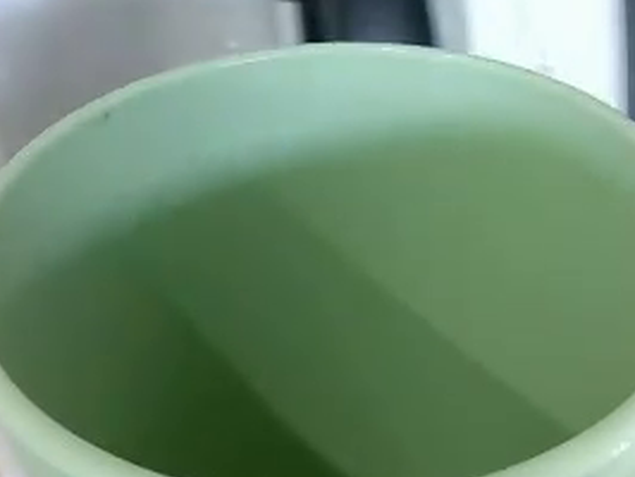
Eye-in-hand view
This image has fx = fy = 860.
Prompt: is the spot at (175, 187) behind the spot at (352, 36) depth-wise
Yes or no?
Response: no

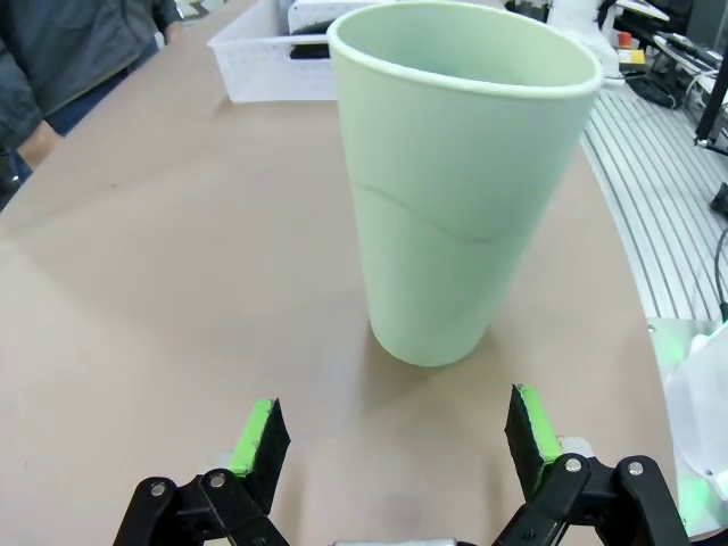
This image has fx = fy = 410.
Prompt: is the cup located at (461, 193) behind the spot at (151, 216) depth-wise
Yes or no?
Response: no

